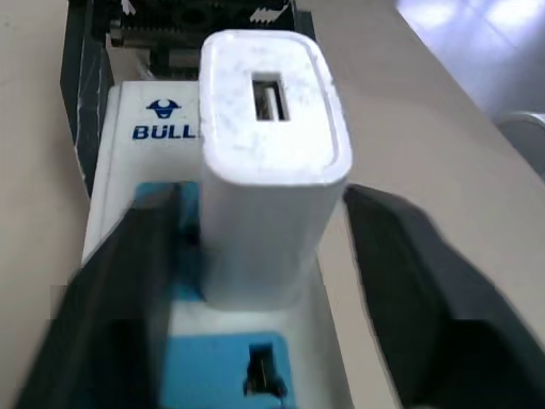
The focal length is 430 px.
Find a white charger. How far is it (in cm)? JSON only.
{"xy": [274, 171], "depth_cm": 7.2}
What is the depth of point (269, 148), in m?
0.076
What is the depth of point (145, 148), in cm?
12.1
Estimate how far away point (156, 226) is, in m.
0.081
